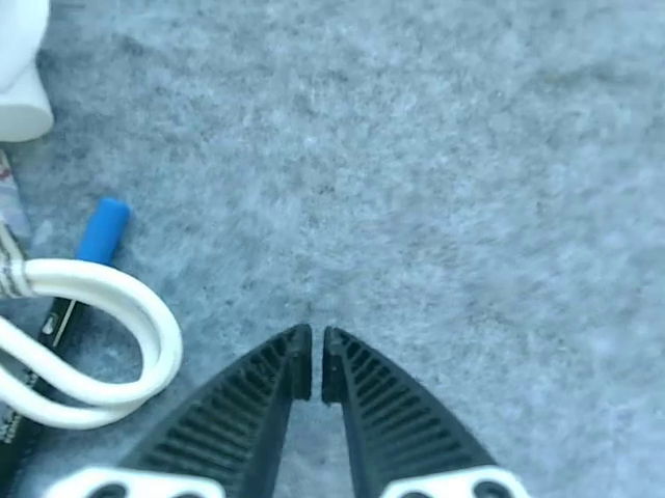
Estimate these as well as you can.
What distance is pixel column 564, row 225 from the camera at? I'd say 13.7 centimetres.
i need the depth for pixel column 443, row 80 Depth: 14.6 centimetres.
How far are pixel column 564, row 225 and pixel column 499, row 283 from each other? Roughly 2.6 centimetres.
Guess how far pixel column 175, row 354 is from the lens. Its depth is about 13.0 centimetres.
